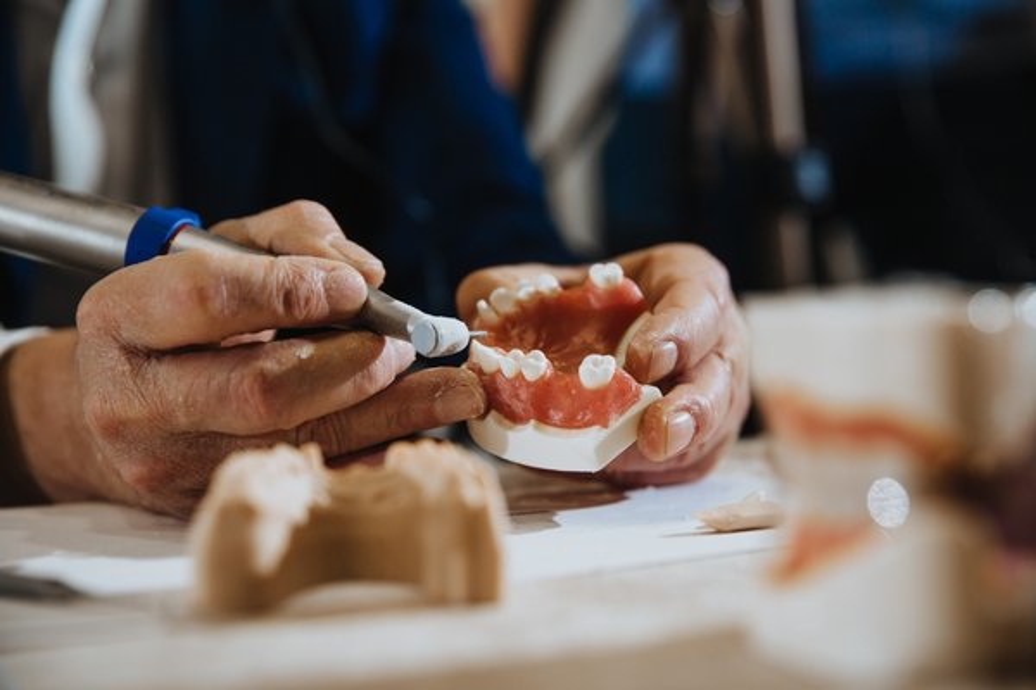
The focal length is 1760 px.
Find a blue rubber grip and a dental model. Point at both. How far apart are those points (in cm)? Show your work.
Blue rubber grip: at (156, 232), depth ~ 44.9 cm
Dental model: at (349, 526), depth ~ 35.7 cm
Difference across the image ~ 8.8 cm
Depth difference = 44.9 - 35.7 = 9.2 cm
Distance = sqrt(difference across the image**2 + depth difference**2) = sqrt(8.8**2 + 9.2**2) = 12.7 cm
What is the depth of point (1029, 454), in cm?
29.7
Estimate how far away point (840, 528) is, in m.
0.314
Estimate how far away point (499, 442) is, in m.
0.442
